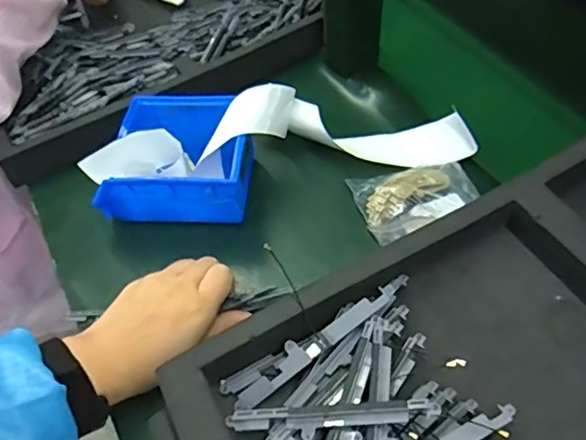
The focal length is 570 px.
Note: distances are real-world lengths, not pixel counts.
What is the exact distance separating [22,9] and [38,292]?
0.43 m

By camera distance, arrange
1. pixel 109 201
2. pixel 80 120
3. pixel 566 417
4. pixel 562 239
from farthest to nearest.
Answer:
pixel 80 120, pixel 109 201, pixel 562 239, pixel 566 417

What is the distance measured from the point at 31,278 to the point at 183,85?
0.41 metres

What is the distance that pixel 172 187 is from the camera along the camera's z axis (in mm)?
494

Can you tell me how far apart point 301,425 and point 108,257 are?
34.4 cm

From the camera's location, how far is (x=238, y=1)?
2.317ft

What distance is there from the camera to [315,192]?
542mm

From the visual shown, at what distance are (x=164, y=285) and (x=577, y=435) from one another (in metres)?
0.29

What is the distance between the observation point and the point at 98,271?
53.8 cm

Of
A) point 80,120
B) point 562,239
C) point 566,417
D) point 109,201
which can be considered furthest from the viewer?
point 80,120

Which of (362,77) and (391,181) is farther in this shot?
(362,77)

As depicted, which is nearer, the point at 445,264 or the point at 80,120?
the point at 445,264

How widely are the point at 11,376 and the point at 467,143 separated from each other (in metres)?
0.42

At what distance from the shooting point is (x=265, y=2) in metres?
0.70

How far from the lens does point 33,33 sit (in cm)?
61.2

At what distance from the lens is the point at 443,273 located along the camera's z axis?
307 mm

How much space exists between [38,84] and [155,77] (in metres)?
0.14

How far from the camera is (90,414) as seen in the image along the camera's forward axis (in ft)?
1.28

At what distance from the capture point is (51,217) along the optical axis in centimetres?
57.3

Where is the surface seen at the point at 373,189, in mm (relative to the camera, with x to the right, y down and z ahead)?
(74, -28, 526)

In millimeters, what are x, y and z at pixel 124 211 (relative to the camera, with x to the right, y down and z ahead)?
(-153, -8, 516)

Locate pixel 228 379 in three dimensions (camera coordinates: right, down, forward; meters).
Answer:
(-0.032, 0.079, 0.282)
